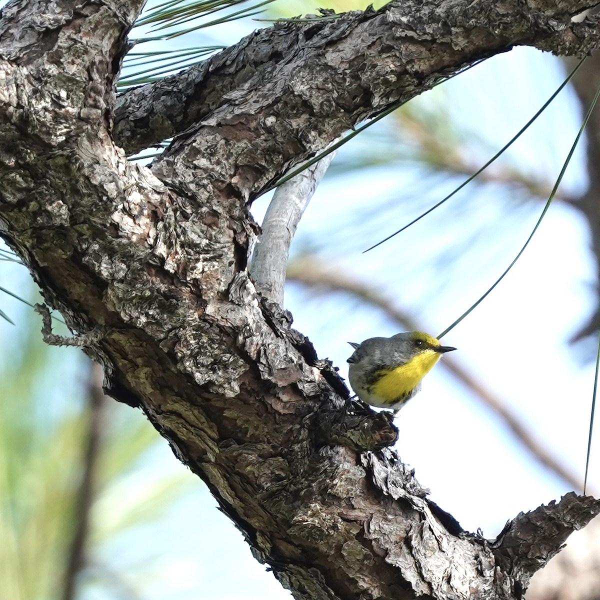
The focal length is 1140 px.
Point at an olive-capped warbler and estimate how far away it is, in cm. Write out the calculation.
Pixel: (392, 367)
Opposite edges: (353, 387), (449, 345)
Size in pixels = √((449 − 353)² + (387 − 345)²) = 105 px
Actual size ≈ 7.5 cm
Depth = focal length × actual size ÷ size in pixels = 1140 × 7.5 ÷ 105 = 81.4 cm
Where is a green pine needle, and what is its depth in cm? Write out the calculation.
Pixel: (487, 162)
Opposite edges: (363, 252), (584, 58)
Size in pixels = √((584 − 363)² + (252 − 58)²) = 294 px
Actual size ≈ 14.3 cm
Depth = focal length × actual size ÷ size in pixels = 1140 × 14.3 ÷ 294 = 55.4 cm
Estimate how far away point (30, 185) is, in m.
0.52
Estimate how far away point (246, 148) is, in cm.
55.8
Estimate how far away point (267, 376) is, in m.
0.57
